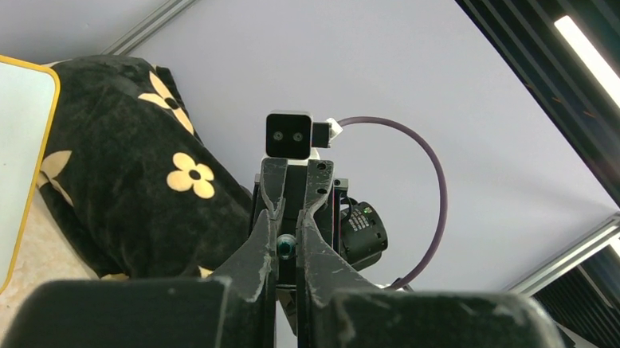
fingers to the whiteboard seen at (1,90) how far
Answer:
12.7 in
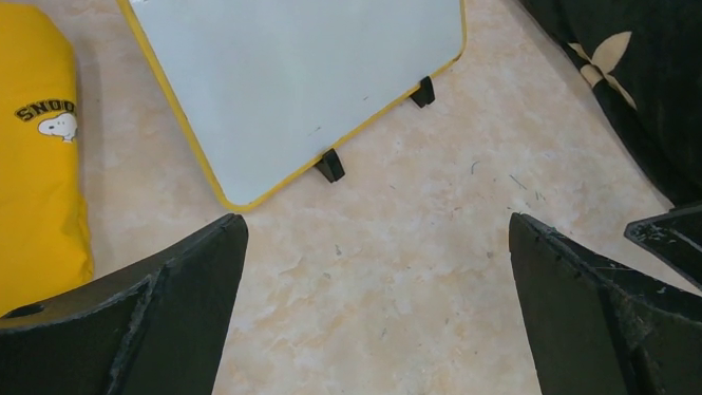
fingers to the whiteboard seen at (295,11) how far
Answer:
10.7 in
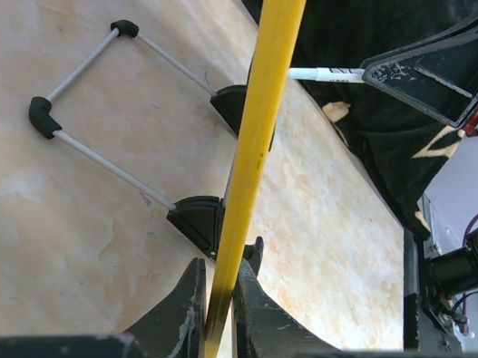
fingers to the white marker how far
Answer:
8.7 in
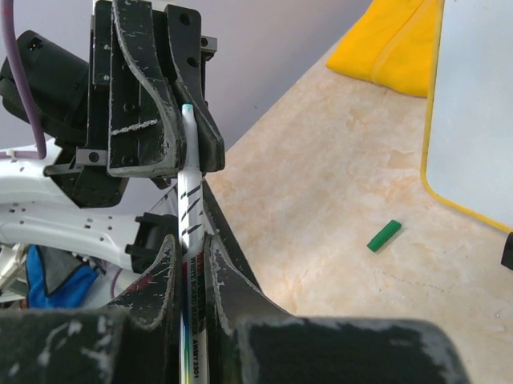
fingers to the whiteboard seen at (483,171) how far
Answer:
11.2 in
